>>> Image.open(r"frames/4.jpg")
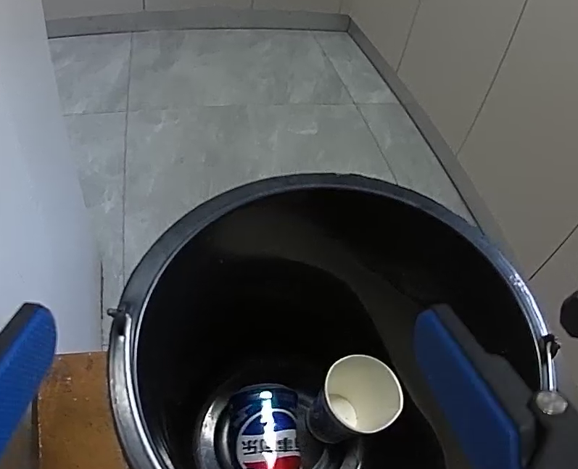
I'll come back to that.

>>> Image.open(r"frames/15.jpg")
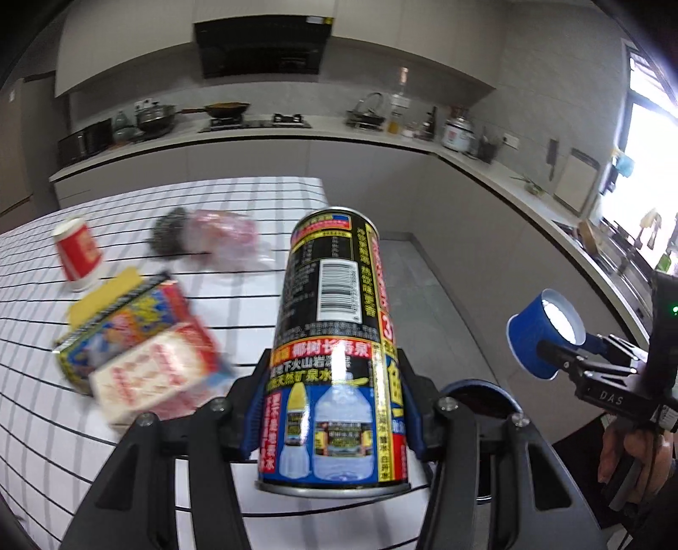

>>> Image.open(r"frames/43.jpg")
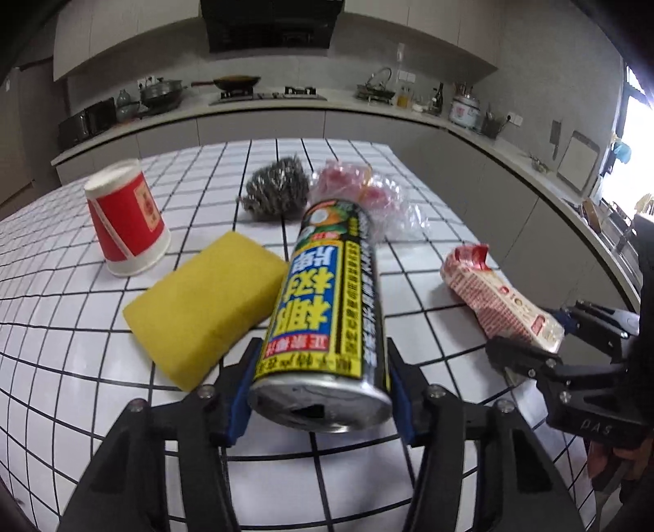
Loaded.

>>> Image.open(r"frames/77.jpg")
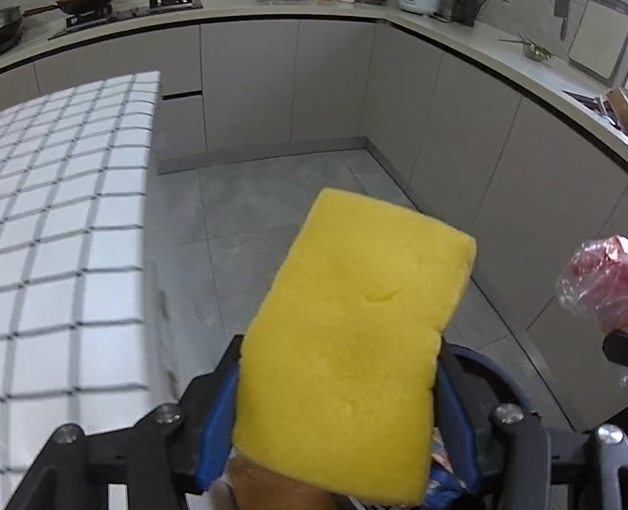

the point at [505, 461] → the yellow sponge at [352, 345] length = 0.059 metres
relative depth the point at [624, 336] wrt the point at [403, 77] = -1.311 metres
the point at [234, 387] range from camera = 0.100 metres
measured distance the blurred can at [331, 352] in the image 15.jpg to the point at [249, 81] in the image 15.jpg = 2.147 metres
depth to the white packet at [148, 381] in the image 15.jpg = 0.135 metres
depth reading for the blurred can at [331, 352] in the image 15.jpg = 0.080 metres
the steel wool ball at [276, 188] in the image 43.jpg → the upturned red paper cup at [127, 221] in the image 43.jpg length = 0.128 metres
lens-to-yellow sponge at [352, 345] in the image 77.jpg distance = 0.109 metres
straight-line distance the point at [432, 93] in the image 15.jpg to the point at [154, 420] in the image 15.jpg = 2.507 metres
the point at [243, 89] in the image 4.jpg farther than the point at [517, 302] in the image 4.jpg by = 1.193 metres
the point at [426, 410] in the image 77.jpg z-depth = 0.096 metres
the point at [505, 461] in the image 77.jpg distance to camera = 0.061 metres
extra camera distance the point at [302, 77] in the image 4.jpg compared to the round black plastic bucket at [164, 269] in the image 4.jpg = 1.316 metres
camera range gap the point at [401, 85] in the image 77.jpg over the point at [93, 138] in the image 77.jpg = 1.176 metres
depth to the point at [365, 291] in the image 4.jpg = 0.354 metres
